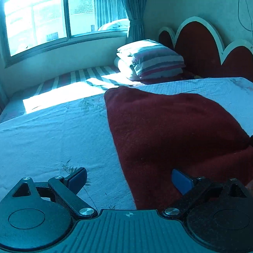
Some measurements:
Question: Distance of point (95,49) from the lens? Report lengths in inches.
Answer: 63.5 inches.

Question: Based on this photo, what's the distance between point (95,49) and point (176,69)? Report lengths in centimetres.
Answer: 101.3 centimetres.

